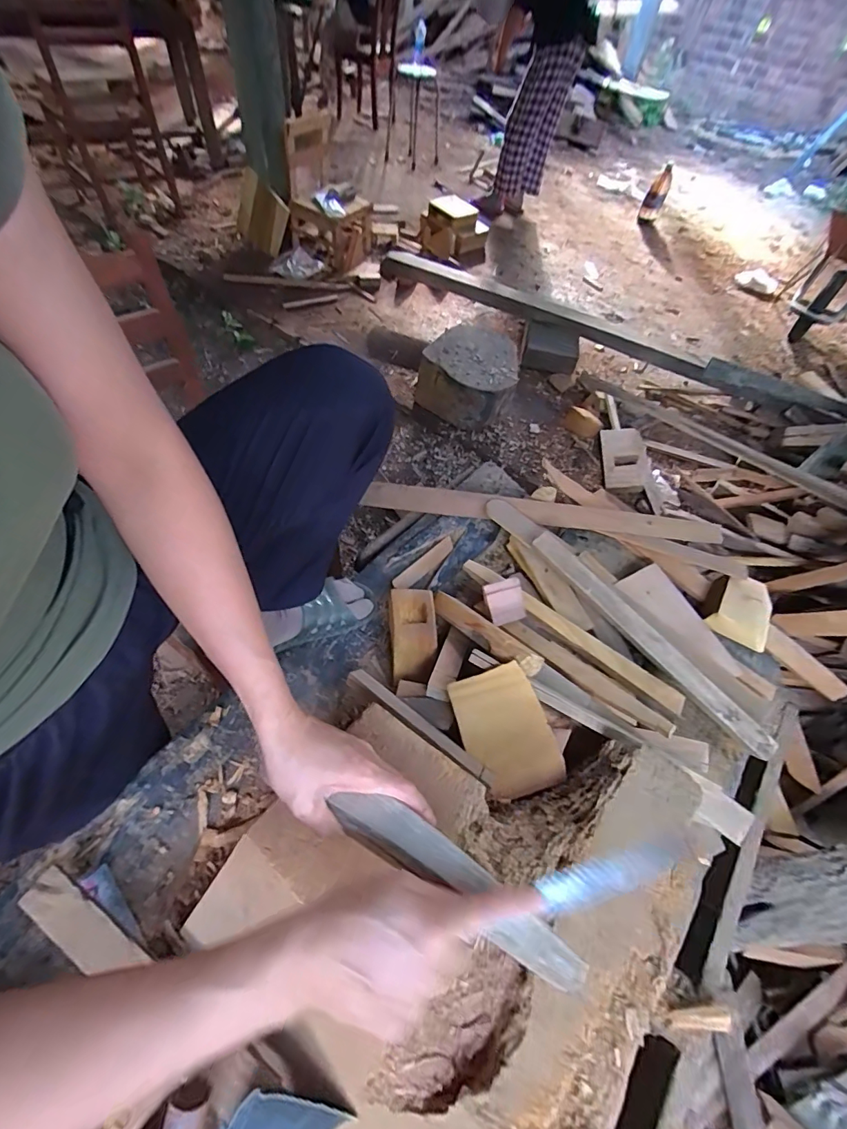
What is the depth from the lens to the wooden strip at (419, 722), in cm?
56.7
